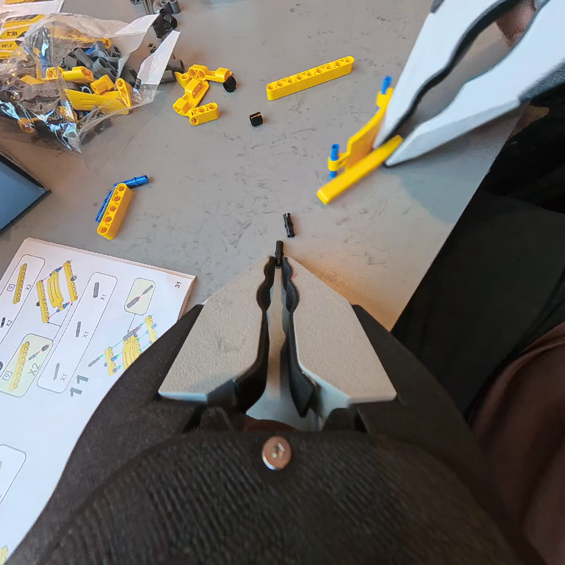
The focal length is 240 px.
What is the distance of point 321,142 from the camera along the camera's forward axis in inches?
7.05

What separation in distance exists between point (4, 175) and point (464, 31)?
0.897 feet

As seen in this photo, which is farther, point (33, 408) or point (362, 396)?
point (33, 408)

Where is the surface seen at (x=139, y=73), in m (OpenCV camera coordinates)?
(-0.110, -0.161, 0.185)

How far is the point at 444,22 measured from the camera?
124 millimetres

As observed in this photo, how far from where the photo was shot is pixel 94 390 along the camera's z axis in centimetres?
13.5

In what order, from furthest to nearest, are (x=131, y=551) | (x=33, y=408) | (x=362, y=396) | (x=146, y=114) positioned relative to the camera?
1. (x=146, y=114)
2. (x=33, y=408)
3. (x=362, y=396)
4. (x=131, y=551)

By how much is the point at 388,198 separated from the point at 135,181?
0.577ft

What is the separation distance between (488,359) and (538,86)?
201 mm

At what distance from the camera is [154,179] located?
0.582ft

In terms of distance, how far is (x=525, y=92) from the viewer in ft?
0.384

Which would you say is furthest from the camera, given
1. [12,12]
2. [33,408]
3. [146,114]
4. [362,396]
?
[12,12]

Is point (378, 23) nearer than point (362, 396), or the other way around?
point (362, 396)

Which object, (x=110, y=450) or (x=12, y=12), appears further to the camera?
(x=12, y=12)

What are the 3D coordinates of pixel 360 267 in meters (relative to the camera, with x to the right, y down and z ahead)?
(0.048, -0.009, 0.152)

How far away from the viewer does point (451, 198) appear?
0.161 meters

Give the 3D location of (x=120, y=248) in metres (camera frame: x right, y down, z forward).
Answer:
(-0.110, -0.024, 0.163)

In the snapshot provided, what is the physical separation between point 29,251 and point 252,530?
0.710 feet

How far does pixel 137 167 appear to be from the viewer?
18.1 cm

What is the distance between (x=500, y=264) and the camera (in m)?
0.236

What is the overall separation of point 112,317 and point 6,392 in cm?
6.7

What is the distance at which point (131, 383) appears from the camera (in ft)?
0.219

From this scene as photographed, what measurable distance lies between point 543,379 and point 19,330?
35.8 cm
